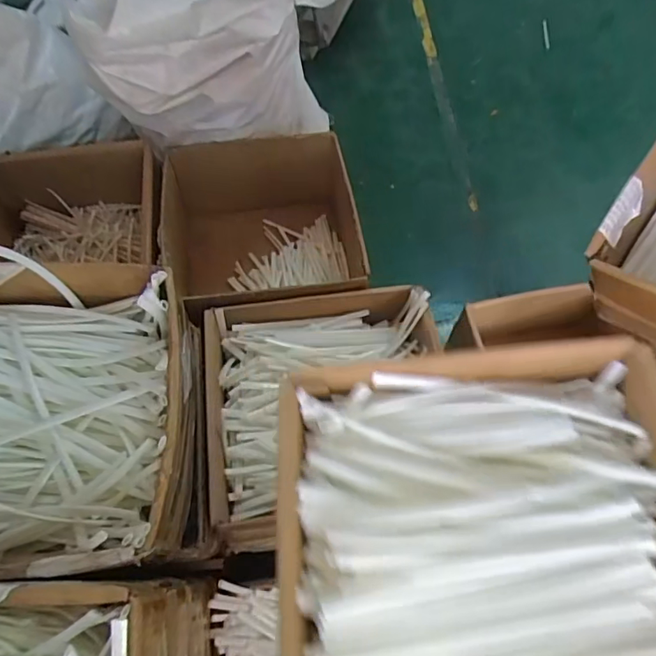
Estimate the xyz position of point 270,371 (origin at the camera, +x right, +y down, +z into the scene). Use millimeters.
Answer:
(-82, 63, 727)

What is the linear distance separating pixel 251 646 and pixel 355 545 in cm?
42.8

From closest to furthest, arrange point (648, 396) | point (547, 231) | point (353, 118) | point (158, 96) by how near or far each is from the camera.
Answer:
point (648, 396) < point (158, 96) < point (547, 231) < point (353, 118)

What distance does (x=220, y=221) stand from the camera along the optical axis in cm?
109.1

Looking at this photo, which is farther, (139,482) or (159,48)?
(159,48)

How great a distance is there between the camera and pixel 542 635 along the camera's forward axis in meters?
0.345

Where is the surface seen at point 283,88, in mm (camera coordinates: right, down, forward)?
(-86, -460, 981)

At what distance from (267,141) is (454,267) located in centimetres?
56.8

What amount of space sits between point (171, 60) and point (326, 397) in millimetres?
606

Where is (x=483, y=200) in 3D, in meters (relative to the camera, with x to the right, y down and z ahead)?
(0.402, -0.329, 1.318)

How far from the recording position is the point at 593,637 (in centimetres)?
34.0

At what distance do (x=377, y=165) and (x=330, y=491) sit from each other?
3.830 ft

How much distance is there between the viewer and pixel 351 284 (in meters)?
0.767

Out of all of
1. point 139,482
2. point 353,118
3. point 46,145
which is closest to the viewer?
point 139,482

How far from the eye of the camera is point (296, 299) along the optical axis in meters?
0.758

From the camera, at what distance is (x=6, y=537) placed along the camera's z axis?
1.724 feet

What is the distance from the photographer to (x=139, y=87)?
810 mm

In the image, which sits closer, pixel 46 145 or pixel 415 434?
pixel 415 434

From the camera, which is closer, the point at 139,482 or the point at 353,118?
the point at 139,482

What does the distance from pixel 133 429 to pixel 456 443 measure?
13.19 inches

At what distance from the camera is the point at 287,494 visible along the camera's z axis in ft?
1.479

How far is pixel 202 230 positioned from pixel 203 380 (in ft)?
1.609

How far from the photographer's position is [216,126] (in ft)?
2.955
